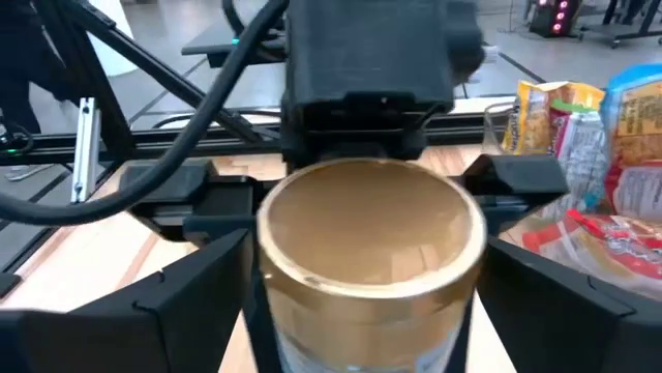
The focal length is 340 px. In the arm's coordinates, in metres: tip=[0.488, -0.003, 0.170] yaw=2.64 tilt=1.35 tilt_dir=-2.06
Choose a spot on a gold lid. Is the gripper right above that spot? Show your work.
Gold lid: pixel (370, 240)
Going straight down, the gripper lands at: (364, 245)
Gap right in the image ≈ 0.002 m
Gap up in the image ≈ -0.008 m
Image right, in the arm's axes = (cos(yaw), sin(yaw)) = (cos(2.64), sin(2.64)) = (-0.877, 0.481)
Image up, in the arm's axes = (-sin(yaw), cos(yaw)) = (-0.481, -0.877)
Move = gap right × image right + gap up × image up = 0.002 × (-0.877, 0.481) + (-0.008) × (-0.481, -0.877) = (0.002, 0.008) m
Target = tip + move = (0.488, -0.003) + (0.002, 0.008) = (0.490, 0.005) m
Distance to move = √(0.002² + 0.008²) = 0.008 m
Lined up (within 0.02 m)? 0.008 < 0.02, so yes
